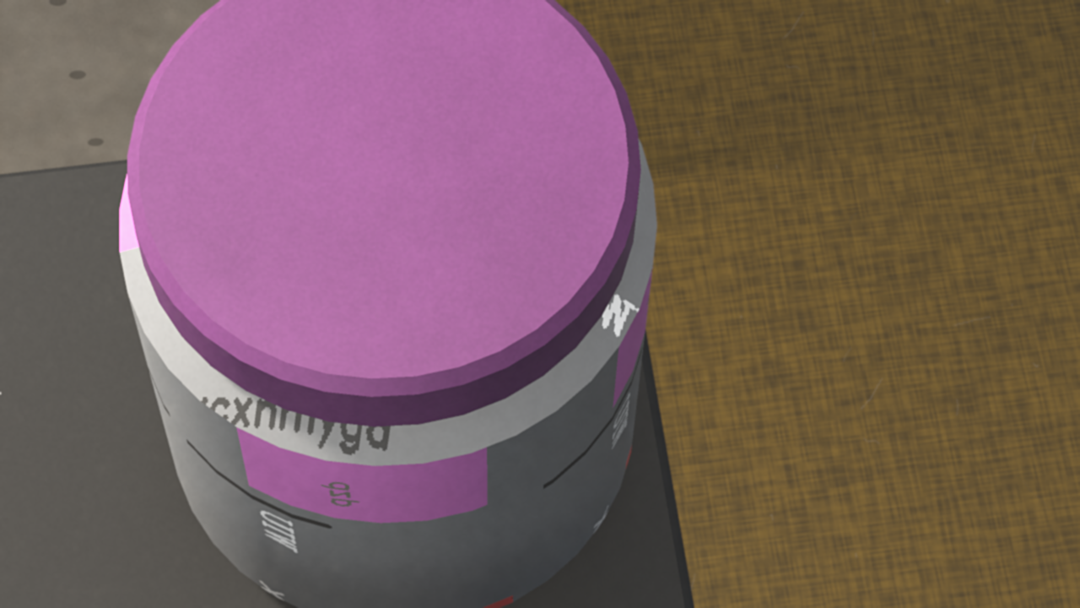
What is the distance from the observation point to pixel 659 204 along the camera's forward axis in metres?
1.27

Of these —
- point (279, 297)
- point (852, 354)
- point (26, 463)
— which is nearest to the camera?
point (279, 297)

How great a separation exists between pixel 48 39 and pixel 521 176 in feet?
2.33

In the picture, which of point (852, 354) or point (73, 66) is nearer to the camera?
point (73, 66)

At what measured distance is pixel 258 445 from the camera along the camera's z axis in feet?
1.36

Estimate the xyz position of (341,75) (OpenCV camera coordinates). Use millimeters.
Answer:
(-30, -35, 417)

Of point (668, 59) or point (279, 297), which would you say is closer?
point (279, 297)

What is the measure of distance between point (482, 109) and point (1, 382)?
135mm

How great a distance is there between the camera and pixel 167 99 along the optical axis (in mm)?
415

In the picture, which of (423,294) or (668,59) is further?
(668,59)

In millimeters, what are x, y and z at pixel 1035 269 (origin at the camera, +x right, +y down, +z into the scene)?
(229, -16, 1256)

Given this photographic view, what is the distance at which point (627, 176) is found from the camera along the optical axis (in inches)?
16.16

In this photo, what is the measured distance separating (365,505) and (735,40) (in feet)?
2.97

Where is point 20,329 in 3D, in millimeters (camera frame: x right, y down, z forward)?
(-97, 5, 509)

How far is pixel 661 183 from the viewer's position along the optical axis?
127.3 centimetres

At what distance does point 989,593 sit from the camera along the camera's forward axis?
1.19m

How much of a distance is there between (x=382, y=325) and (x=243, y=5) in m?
0.06

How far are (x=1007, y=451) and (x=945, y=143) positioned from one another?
6.24 inches

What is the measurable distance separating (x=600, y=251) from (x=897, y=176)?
88.8 cm

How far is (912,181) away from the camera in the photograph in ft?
4.19

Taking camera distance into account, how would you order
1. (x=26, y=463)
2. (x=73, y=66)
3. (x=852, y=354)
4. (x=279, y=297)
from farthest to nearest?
(x=852, y=354) > (x=73, y=66) > (x=26, y=463) > (x=279, y=297)

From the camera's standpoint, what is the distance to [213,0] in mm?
1079

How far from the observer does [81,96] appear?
1130 millimetres
